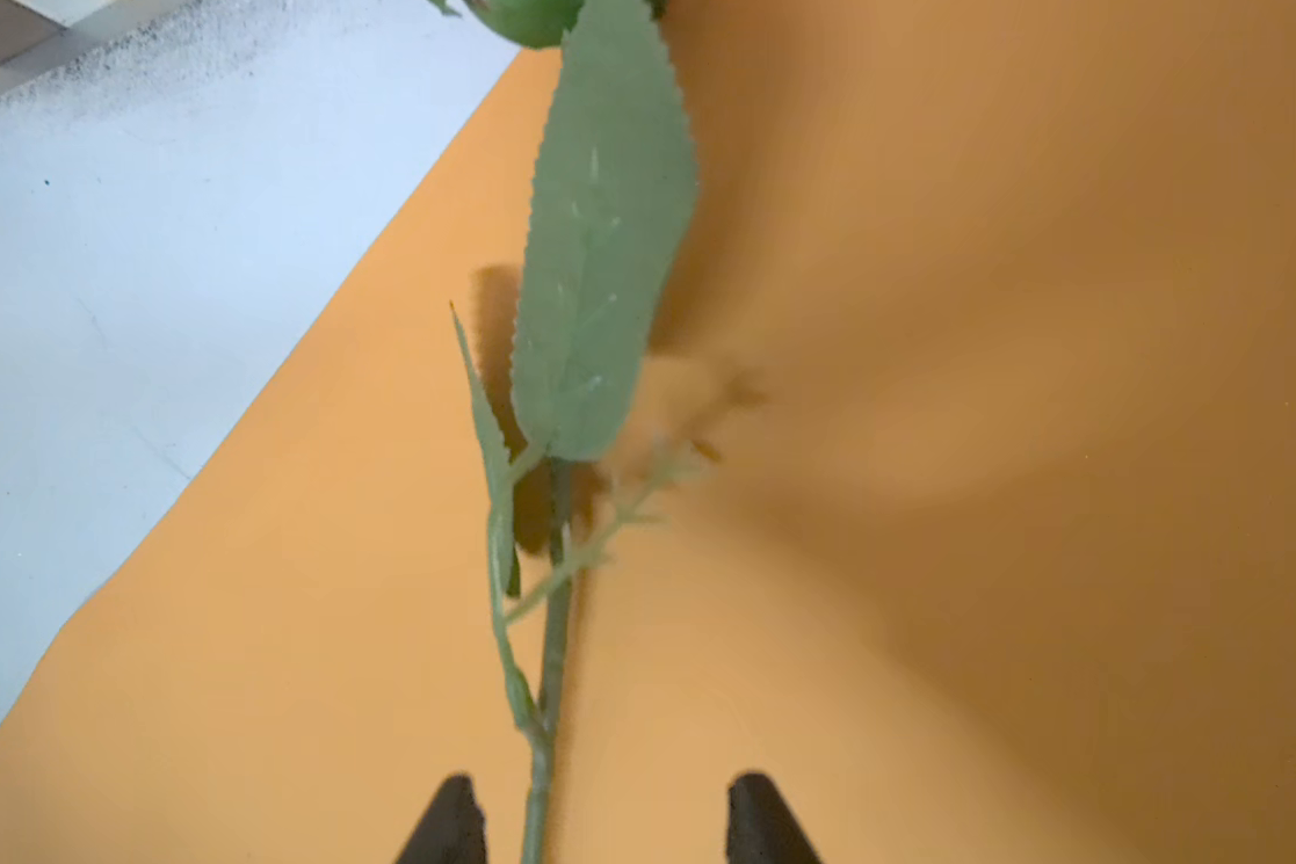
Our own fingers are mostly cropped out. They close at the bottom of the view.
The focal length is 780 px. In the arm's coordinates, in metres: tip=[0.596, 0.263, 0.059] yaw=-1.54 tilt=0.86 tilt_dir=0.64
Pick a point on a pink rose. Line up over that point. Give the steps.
Pink rose: pixel (600, 263)
Where the gripper would land: (719, 754)
Offset right in the image ≈ -0.004 m
Offset up in the image ≈ 0.070 m
Image right, in the arm's axes = (cos(yaw), sin(yaw)) = (cos(-1.54), sin(-1.54)) = (0.031, -1.000)
Image up, in the arm's axes = (-sin(yaw), cos(yaw)) = (1.000, 0.031)
Move = offset right · image right + offset up · image up = -0.004 · (0.031, -1.000) + 0.070 · (1.000, 0.031) = (0.070, 0.006) m
Target = tip + move = (0.596, 0.263) + (0.070, 0.006) = (0.666, 0.269) m
Distance to move = √(0.070² + 0.006²) = 0.070 m
Lined up already (within 0.02 m)? 0.070 ≥ 0.02, so no
